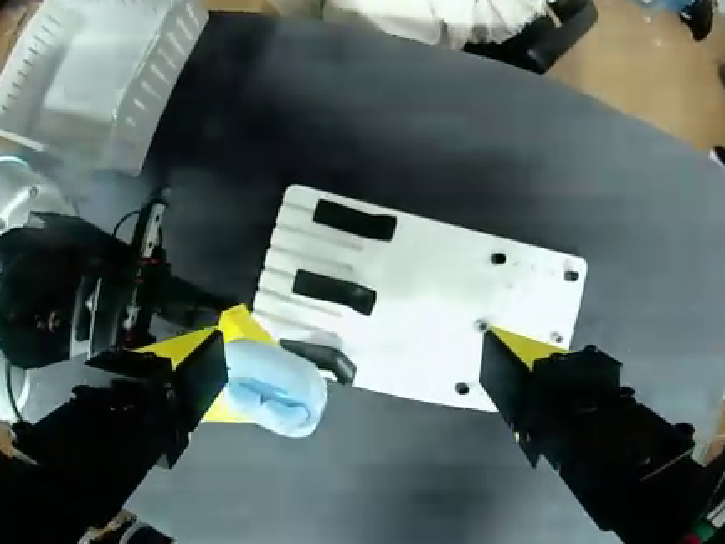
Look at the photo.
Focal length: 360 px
depth from camera for the case located at column 270, row 389
A) 13.9 cm B) 29.1 cm C) 60.7 cm
A
what is distance between point column 342, row 295 and the board located at column 427, row 307
A) 15.4 cm B) 7.5 cm
B
Along the viewing direction, how far away is the board located at column 427, row 307?
A) 30.4 cm B) 19.5 cm
A
What distance is point column 437, row 432 from the camera at?
A) 13.3 cm B) 20.3 cm C) 31.0 cm D) 47.4 cm
C
Which of the two, point column 546, row 424 or point column 558, row 228, is further from the camera?
A) point column 558, row 228 B) point column 546, row 424
A
need distance the case located at column 270, row 389 to point column 558, row 228
A) 44.1 cm B) 29.4 cm
B
Please estimate how far point column 437, row 432 lies from point column 546, row 424.
A) 15.6 cm B) 26.8 cm
B
